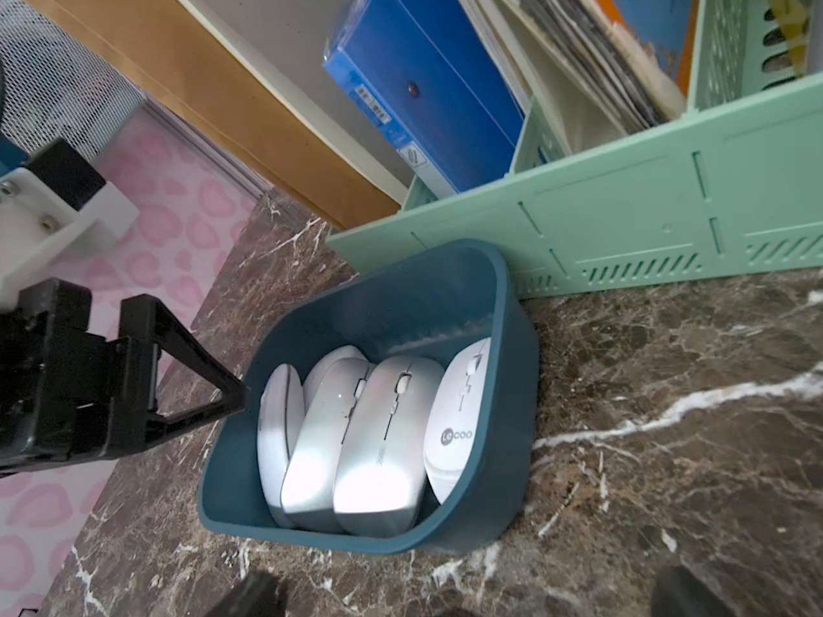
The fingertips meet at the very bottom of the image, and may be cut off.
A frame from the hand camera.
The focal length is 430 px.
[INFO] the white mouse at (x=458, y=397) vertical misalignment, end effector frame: down by 4 centimeters
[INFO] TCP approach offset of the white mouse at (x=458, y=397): 14 centimeters
